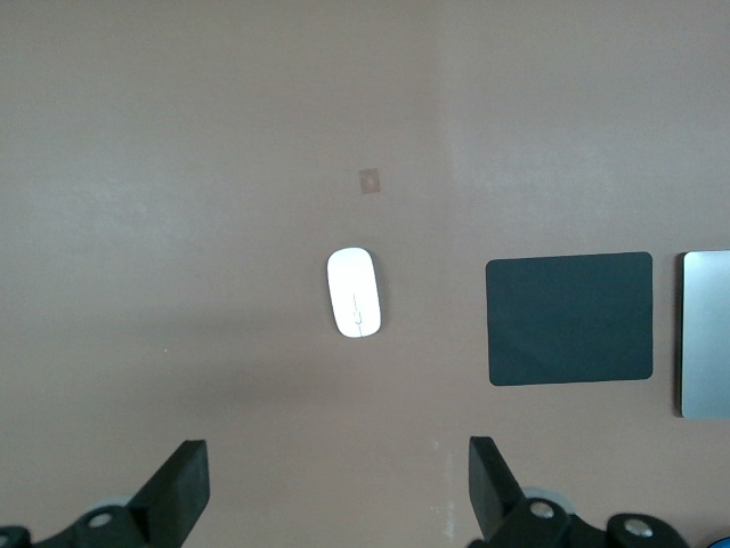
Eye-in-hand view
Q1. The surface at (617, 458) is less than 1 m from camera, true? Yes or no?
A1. Yes

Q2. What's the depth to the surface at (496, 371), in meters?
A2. 0.565 m

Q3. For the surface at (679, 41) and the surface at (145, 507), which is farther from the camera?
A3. The surface at (679, 41)

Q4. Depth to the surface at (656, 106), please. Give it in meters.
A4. 0.530 m

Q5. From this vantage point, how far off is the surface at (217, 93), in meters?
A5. 0.546 m

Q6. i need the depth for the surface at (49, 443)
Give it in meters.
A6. 0.595 m

